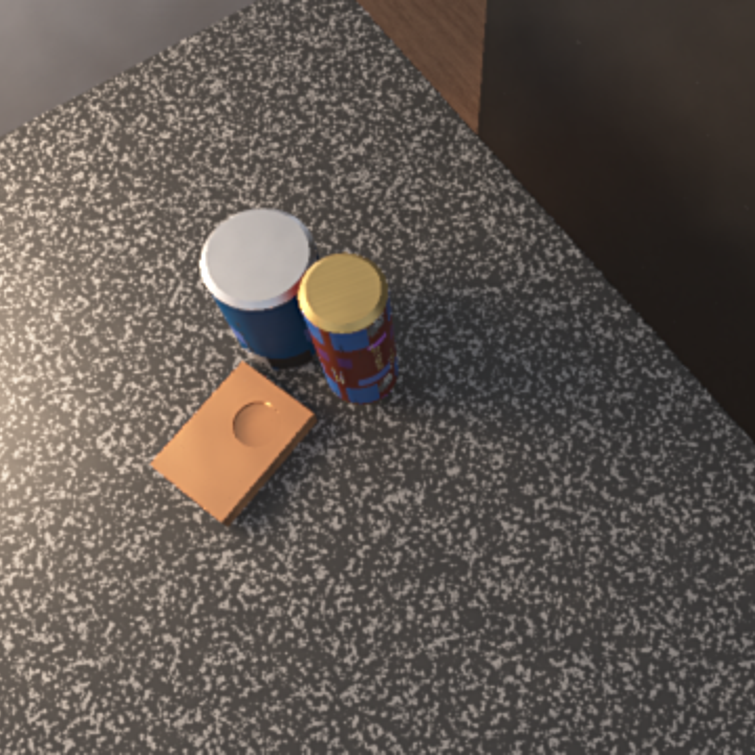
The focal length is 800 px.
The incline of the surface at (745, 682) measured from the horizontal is 0 degrees.
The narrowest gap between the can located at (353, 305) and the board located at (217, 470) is 2 centimeters.
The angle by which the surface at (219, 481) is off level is 0 degrees.
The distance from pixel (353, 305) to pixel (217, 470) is 17 centimeters.
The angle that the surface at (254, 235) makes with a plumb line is 90 degrees.
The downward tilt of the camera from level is 68 degrees.
